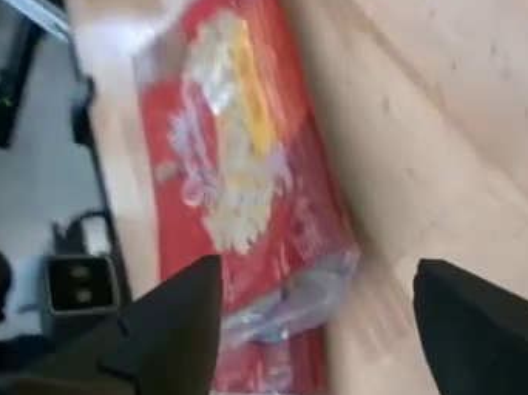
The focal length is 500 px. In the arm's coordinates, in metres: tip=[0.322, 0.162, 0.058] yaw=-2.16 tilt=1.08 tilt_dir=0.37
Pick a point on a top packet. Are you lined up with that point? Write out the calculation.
Top packet: pixel (233, 173)
Going straight down, the gripper lands at: (492, 275)
Error right in the picture ≈ -0.087 m
Error up in the picture ≈ 0.040 m
Picture right, in the arm's axes = (cos(yaw), sin(yaw)) = (cos(-2.16), sin(-2.16)) = (-0.556, -0.831)
Picture up, in the arm's axes = (-sin(yaw), cos(yaw)) = (0.831, -0.556)
Move = error right · picture right + error up · picture up = -0.087 · (-0.556, -0.831) + 0.040 · (0.831, -0.556) = (0.082, 0.050) m
Goal = tip + move = (0.322, 0.162) + (0.082, 0.050) = (0.404, 0.212) m
Length of the move = √(0.082² + 0.050²) = 0.096 m
Lined up (within 0.02 m)? 0.096 ≥ 0.02, so no
